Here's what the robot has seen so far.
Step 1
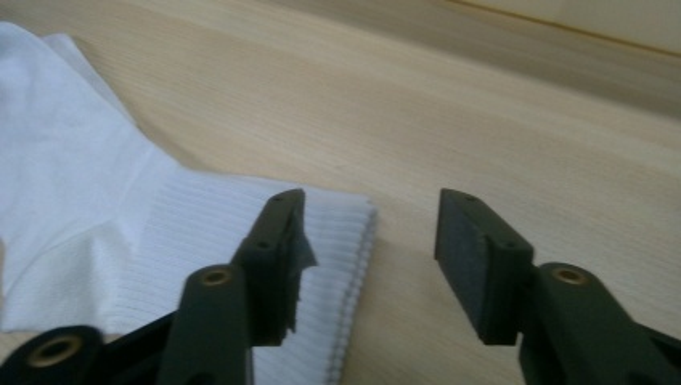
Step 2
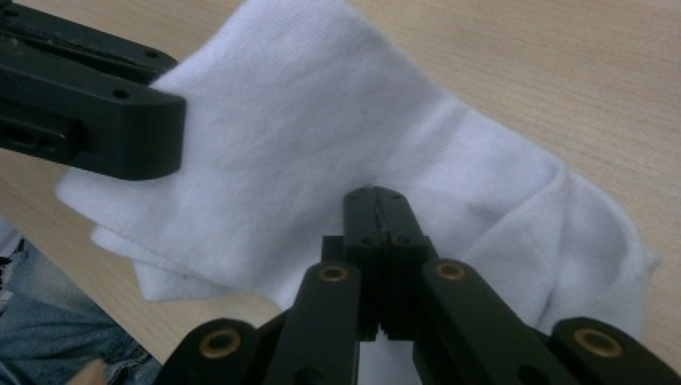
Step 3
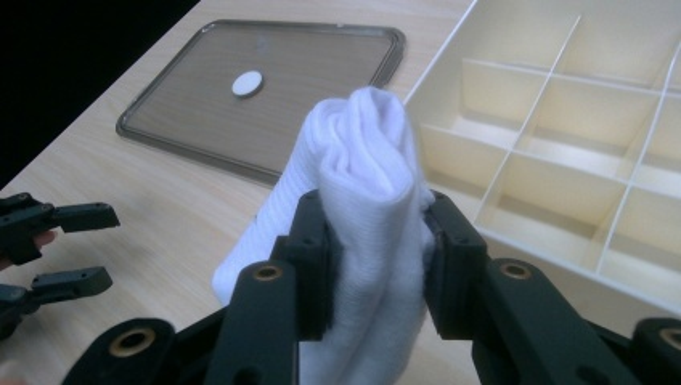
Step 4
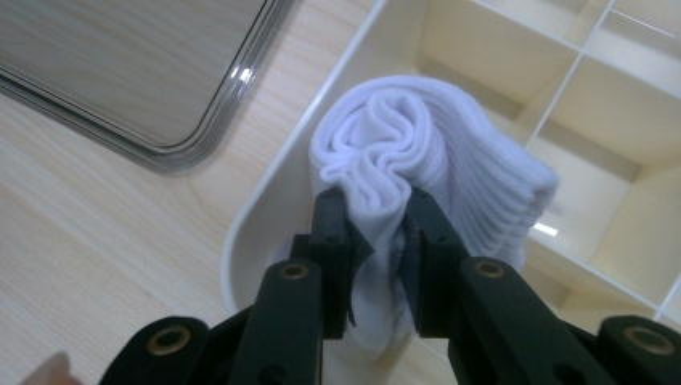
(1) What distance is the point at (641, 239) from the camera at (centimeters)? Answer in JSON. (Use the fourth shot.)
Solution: {"value_cm": 14.4}
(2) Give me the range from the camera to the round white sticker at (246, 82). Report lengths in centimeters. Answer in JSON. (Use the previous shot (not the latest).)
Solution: {"value_cm": 38.2}
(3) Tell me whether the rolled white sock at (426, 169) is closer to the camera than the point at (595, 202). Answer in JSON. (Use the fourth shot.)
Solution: {"value": true}
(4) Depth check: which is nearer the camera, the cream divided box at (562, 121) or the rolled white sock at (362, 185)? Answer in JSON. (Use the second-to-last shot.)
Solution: {"value": "rolled white sock"}
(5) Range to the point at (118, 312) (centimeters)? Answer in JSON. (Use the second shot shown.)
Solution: {"value_cm": 15.8}
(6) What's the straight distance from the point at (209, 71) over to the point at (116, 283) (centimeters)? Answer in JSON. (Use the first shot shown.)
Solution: {"value_cm": 11.3}
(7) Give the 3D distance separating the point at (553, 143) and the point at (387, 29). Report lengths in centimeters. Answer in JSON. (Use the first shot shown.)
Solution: {"value_cm": 9.1}
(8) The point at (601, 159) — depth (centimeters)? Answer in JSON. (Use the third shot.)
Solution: {"value_cm": 22.5}
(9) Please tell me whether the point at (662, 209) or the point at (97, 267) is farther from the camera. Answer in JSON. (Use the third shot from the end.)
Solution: {"value": "point at (97, 267)"}
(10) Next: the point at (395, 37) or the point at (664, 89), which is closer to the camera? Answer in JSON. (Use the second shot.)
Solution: {"value": "point at (664, 89)"}
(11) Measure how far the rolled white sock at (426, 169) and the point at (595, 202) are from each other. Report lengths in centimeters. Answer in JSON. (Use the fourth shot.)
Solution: {"value_cm": 10.4}
